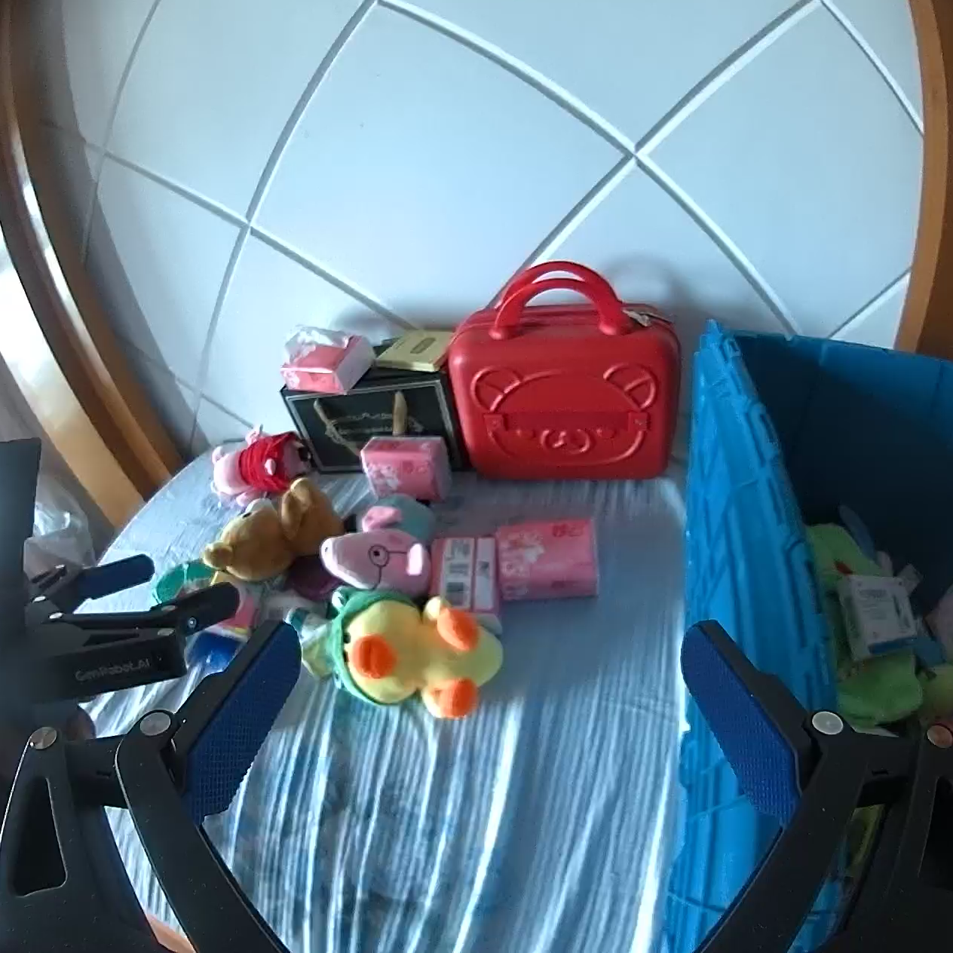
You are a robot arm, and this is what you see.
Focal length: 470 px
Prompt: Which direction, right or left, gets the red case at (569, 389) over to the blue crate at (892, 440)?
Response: Right.

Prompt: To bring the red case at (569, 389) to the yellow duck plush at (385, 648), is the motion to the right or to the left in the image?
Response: Left.

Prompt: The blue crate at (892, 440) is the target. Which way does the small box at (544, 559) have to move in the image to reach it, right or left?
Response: Right.

